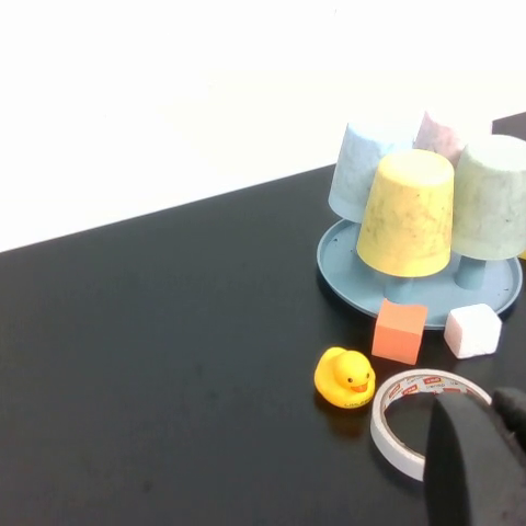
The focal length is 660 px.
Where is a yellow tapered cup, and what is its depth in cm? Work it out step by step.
Pixel: (404, 241)
Edges: (402, 276), (410, 151)
Apparent span = sqrt((410 - 402)^2 + (276 - 151)^2) = 125 px
True span: about 10.7 cm
Depth = focal length * true span / apparent span = 660 * 10.7 / 125 = 56.5 cm
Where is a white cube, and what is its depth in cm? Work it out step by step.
Pixel: (472, 328)
Edges: (444, 335), (501, 325)
Apparent span = sqrt((501 - 444)^2 + (335 - 325)^2) = 58 px
True span: about 4.7 cm
Depth = focal length * true span / apparent span = 660 * 4.7 / 58 = 53.5 cm
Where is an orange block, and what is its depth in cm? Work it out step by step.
Pixel: (399, 326)
Edges: (392, 359), (404, 304)
Apparent span = sqrt((404 - 392)^2 + (359 - 304)^2) = 56 px
True span: about 4.8 cm
Depth = focal length * true span / apparent span = 660 * 4.8 / 56 = 56.6 cm
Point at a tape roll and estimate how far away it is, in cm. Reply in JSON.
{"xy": [419, 380], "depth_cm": 53.1}
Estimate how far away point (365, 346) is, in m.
0.57
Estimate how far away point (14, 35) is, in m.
0.56
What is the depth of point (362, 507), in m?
0.44
